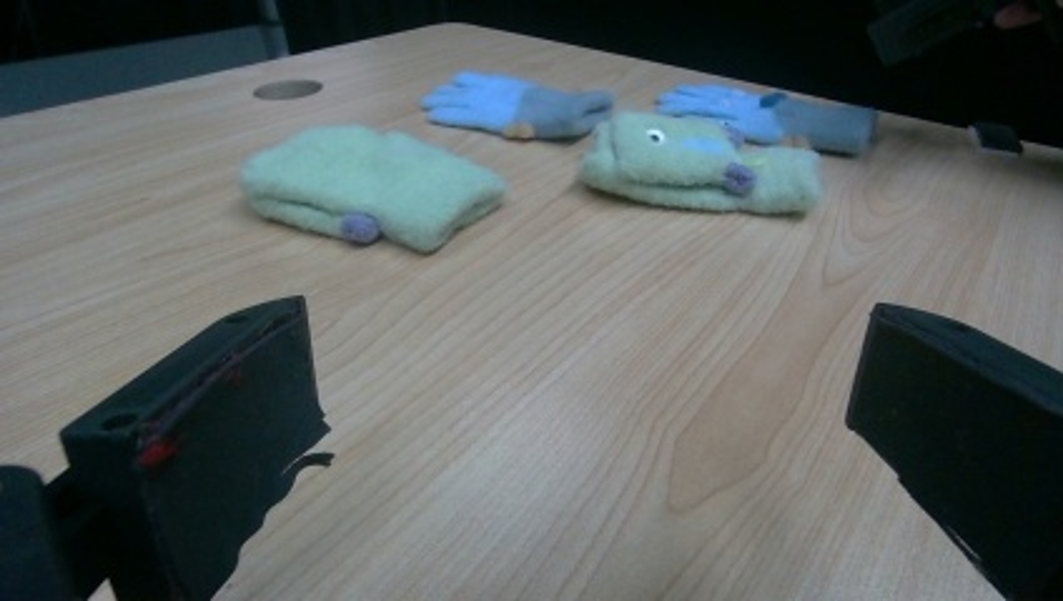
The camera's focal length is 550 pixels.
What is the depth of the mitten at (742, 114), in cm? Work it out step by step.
Actual span ≈ 13.2 cm
Edges: (657, 104), (873, 131)
Apparent span = √((873 - 657)² + (131 - 104)²) = 218 px
Depth = focal length × actual span / apparent span = 550 × 13.2 / 218 = 33.3 cm
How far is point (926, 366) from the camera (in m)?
0.074
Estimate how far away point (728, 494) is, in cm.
14.3
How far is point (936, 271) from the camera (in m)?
0.226
